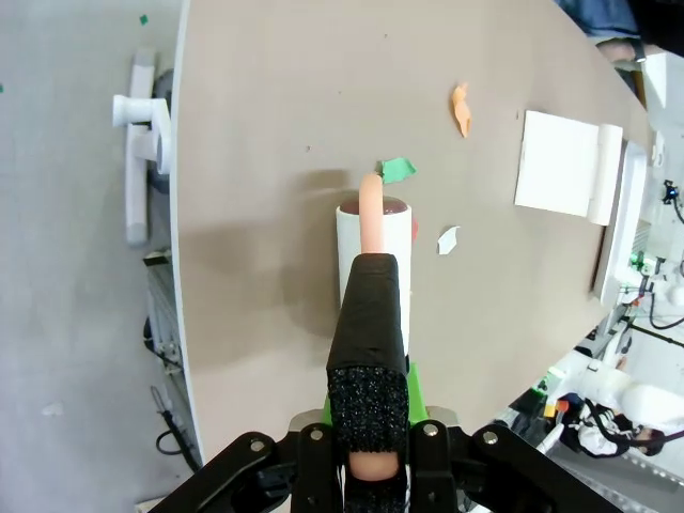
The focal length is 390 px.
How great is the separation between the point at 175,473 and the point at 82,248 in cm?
91.9

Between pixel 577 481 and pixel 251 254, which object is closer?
pixel 577 481

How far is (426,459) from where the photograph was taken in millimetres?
84

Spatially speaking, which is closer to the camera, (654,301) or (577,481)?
(577,481)

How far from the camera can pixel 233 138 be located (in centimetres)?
19.1

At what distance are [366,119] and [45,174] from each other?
3.101ft

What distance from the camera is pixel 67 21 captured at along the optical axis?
0.668 m

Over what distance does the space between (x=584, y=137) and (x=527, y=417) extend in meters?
0.803

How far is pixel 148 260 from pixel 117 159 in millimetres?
284

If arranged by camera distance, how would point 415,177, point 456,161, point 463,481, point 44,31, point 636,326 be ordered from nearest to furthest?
point 463,481 → point 415,177 → point 456,161 → point 44,31 → point 636,326

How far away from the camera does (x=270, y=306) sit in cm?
23.6

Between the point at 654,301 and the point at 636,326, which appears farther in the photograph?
the point at 636,326

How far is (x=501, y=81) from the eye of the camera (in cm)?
31.8

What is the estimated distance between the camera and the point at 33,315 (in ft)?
2.706

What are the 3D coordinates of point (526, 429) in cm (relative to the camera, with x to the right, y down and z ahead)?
(61.8, 55.8, 111.8)

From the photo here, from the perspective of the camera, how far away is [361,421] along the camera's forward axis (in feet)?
0.300

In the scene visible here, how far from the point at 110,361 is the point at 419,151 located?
1113 mm

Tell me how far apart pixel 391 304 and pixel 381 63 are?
0.182m

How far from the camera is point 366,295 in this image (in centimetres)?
12.7

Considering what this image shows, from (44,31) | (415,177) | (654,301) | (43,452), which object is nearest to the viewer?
(415,177)

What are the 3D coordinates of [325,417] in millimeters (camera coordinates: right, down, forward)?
(-5, 45, 108)

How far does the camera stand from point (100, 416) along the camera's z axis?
3.315 feet

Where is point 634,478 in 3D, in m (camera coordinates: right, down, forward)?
(2.879, 2.123, 2.591)
